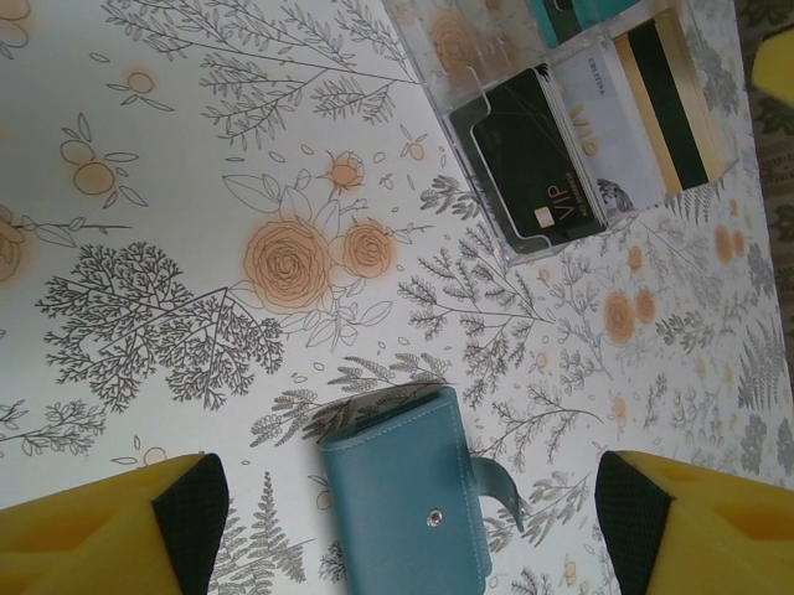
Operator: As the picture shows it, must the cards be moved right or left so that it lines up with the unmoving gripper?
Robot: Left.
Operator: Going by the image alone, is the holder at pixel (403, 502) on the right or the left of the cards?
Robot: Left.
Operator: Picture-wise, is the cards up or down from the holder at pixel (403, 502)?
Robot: Up.
